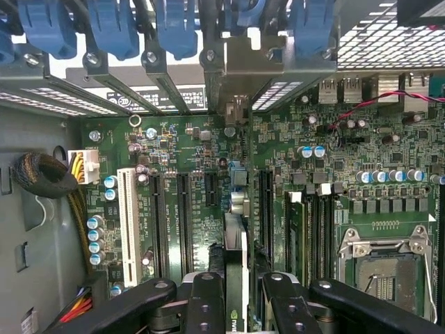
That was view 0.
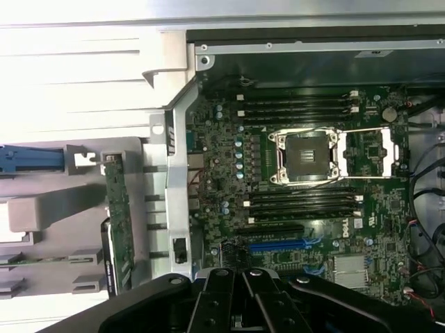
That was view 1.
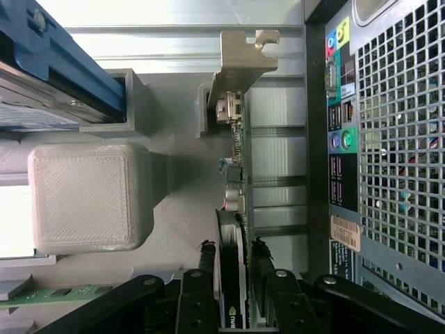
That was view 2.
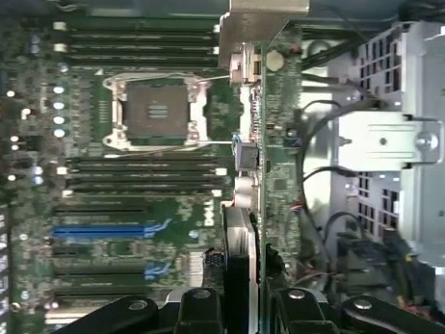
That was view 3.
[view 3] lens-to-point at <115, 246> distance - 377 mm
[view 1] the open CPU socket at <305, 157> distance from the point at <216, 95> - 141 mm
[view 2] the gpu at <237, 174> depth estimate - 137 mm
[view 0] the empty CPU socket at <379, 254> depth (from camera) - 214 mm
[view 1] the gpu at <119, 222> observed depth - 313 mm
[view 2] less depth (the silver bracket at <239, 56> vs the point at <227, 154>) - the silver bracket at <239, 56>
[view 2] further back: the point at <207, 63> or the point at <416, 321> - the point at <207, 63>
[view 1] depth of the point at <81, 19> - 362 mm
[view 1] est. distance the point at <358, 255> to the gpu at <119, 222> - 312 mm
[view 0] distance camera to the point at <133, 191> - 198 mm
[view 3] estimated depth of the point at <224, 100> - 373 mm
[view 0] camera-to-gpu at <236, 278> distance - 130 mm
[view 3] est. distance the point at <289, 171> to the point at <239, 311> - 261 mm
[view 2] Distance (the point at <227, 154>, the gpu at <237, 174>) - 75 mm
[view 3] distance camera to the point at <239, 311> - 133 mm
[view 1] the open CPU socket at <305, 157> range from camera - 361 mm
